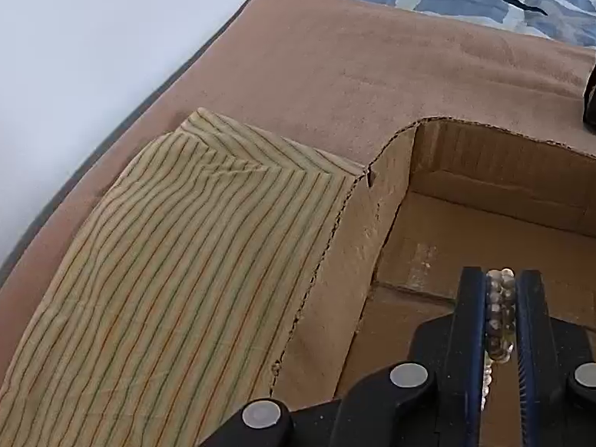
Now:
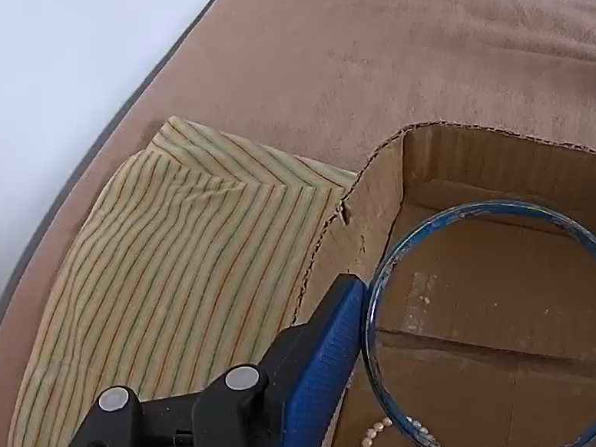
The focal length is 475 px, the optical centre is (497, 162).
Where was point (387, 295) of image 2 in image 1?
[394, 259]
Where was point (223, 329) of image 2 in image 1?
[244, 280]
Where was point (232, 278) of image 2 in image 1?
[254, 239]
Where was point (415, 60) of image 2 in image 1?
[416, 84]
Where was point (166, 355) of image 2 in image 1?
[186, 300]
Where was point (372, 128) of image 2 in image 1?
[379, 134]
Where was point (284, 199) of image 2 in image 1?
[303, 181]
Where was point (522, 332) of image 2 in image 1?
hidden
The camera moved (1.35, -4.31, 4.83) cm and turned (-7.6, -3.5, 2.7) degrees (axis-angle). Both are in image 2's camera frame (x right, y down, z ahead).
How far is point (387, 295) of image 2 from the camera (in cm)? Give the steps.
Match in image 1: (394, 259)
Lens distortion: too large to triangulate
Depth ≈ 22.5 cm
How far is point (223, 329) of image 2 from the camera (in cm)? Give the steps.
Match in image 1: (244, 280)
Lens distortion: too large to triangulate
Depth ≈ 19.8 cm
